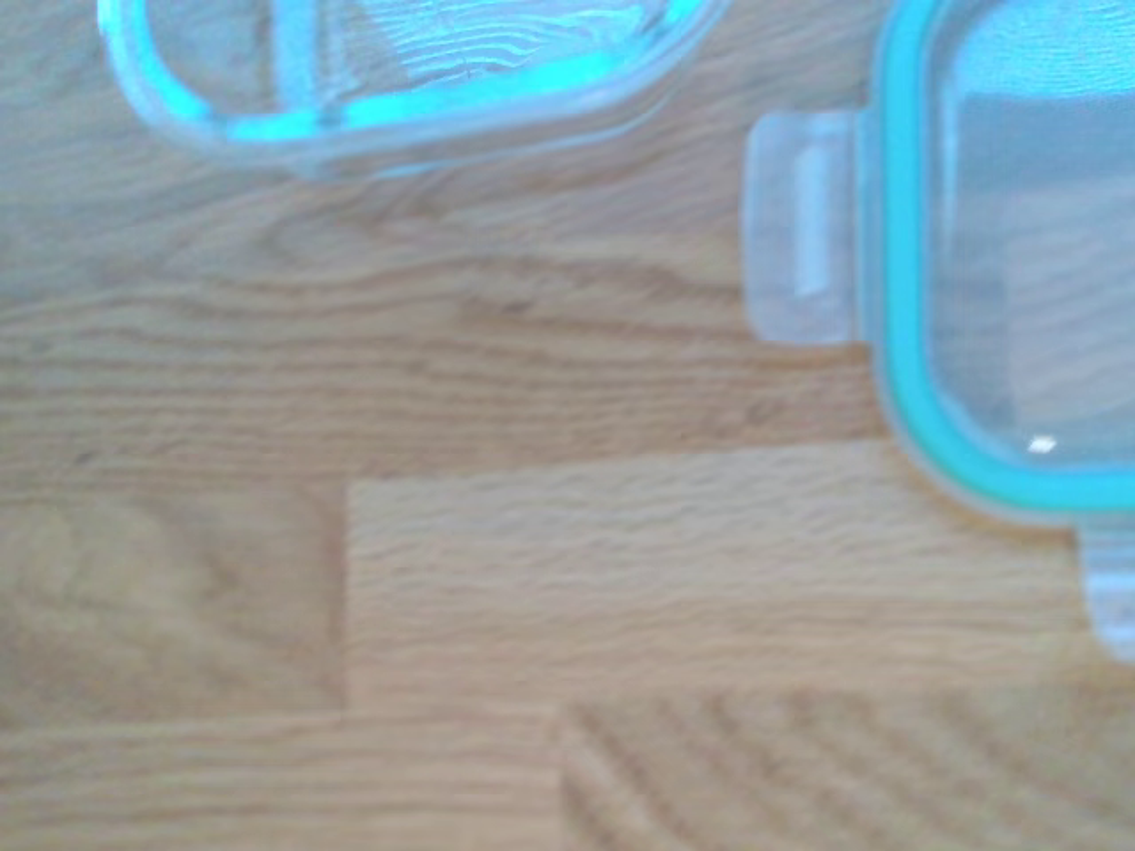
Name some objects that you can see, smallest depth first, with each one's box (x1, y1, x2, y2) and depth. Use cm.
1. clear plastic container lid: [743, 0, 1135, 661], 23.1 cm
2. clear plastic container lid: [99, 0, 727, 174], 26.1 cm

